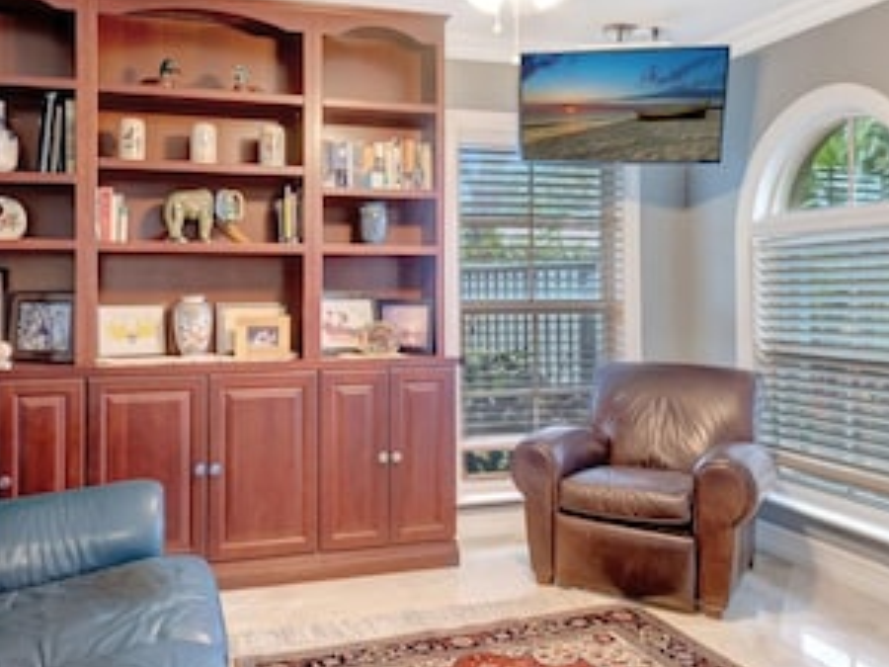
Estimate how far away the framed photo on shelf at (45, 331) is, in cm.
372.1
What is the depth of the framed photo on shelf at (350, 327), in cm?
421.5
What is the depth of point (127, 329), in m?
3.892
